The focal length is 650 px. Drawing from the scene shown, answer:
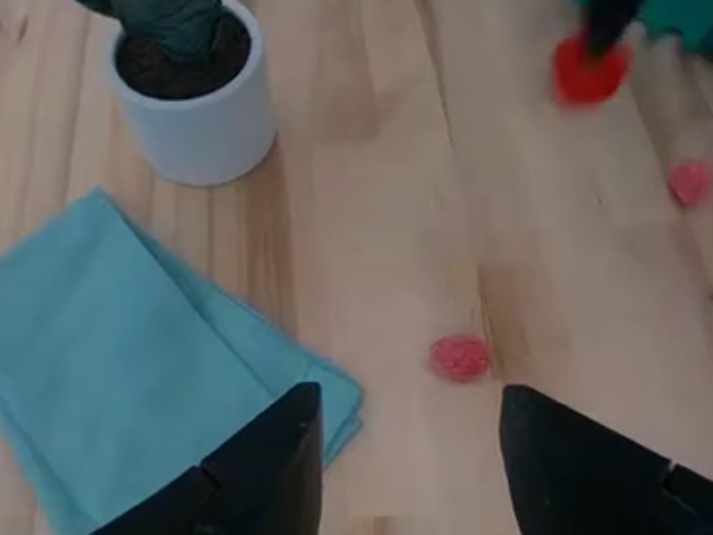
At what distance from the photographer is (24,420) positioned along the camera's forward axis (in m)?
0.337

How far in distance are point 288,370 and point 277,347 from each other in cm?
1.6

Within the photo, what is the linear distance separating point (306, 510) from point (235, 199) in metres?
0.350

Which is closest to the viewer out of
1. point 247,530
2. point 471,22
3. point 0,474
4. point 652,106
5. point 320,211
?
point 247,530

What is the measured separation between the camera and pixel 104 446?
0.330 metres

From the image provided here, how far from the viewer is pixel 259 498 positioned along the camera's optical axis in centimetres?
6.5

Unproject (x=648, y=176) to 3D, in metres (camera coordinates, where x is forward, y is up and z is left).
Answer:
(0.427, 0.060, -0.192)

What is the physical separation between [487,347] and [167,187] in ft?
0.750

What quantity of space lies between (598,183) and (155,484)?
0.325 meters

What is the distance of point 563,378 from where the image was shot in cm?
35.8

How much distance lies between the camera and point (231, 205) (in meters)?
0.417

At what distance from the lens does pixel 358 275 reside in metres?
0.391

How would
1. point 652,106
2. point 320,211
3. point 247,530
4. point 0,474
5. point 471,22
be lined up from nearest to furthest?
point 247,530 → point 0,474 → point 320,211 → point 652,106 → point 471,22

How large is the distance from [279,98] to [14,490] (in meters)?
0.298

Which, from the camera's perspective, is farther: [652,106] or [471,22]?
[471,22]

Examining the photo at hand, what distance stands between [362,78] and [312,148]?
0.071 meters

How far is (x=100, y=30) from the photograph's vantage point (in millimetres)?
498

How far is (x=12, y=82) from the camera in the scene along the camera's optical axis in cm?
47.2

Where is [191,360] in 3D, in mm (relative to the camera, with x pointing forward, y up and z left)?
(352, -52, 91)

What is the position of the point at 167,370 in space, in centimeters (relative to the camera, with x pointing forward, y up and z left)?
(34.9, -5.7, 10.3)

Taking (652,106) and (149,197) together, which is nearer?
(149,197)

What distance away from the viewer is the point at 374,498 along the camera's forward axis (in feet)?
1.074
